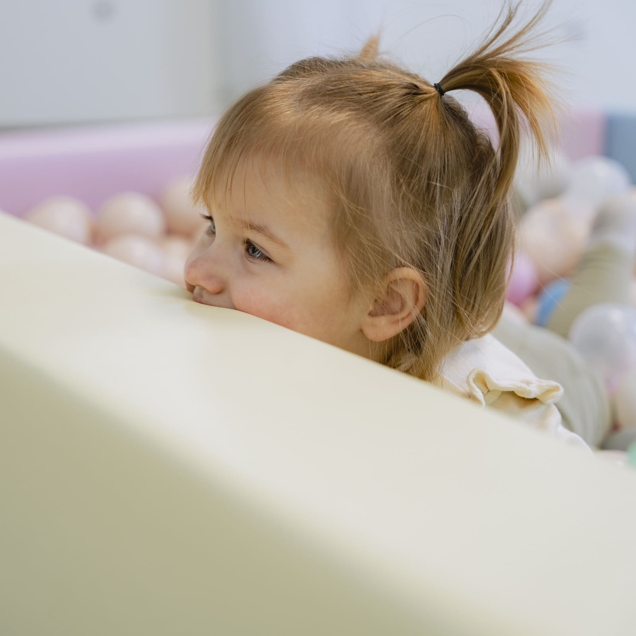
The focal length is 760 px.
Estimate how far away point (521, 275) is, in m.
1.223
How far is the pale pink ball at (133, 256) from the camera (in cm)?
109.9
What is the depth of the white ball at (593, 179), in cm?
140.3
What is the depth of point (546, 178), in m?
1.467
